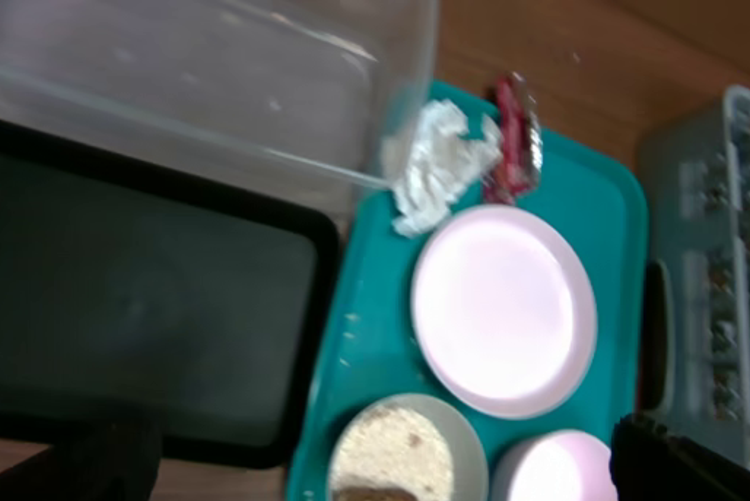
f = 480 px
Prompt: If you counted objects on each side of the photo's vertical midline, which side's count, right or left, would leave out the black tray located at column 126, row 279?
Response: right

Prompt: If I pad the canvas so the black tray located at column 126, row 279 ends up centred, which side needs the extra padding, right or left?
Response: left

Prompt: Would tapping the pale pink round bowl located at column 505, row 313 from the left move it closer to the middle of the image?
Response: no

